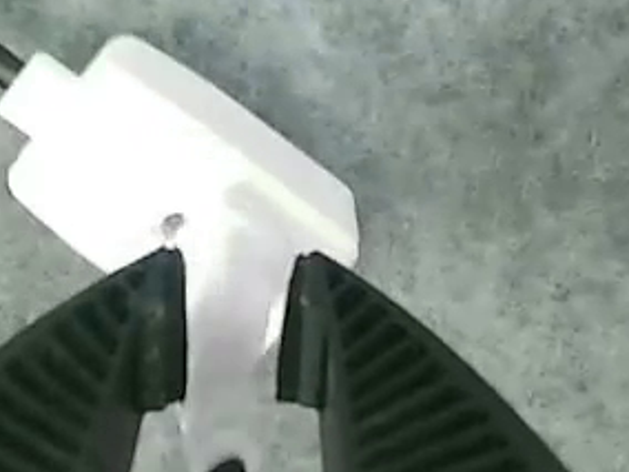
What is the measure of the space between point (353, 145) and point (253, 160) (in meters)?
0.026

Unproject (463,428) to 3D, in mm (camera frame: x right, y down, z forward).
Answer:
(15, 19, 102)

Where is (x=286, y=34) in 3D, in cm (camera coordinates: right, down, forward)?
(-0.4, -3.2, 15.7)

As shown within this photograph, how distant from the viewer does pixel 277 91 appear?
0.530 feet

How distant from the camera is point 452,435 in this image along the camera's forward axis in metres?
0.101

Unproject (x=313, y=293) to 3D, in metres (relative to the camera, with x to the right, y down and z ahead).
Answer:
(0.000, 0.007, 0.126)

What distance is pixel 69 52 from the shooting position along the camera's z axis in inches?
6.13

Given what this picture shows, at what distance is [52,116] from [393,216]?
60mm

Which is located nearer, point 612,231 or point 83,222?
point 83,222

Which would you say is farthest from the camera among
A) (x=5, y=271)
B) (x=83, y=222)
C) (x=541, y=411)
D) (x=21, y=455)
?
(x=541, y=411)

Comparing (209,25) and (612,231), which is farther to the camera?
(612,231)

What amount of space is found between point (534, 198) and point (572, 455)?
55mm

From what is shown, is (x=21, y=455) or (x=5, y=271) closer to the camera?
(x=21, y=455)

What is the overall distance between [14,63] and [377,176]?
0.205 ft

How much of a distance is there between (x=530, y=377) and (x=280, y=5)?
0.084 meters

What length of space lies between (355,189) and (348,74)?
21 mm

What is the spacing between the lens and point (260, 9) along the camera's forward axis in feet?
0.508

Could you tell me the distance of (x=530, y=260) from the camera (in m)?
0.179

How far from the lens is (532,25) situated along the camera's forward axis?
0.523 feet

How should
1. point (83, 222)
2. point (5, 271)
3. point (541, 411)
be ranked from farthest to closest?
1. point (541, 411)
2. point (5, 271)
3. point (83, 222)

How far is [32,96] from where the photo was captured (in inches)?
5.94

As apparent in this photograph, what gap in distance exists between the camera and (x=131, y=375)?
114mm

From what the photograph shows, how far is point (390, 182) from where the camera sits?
171 millimetres
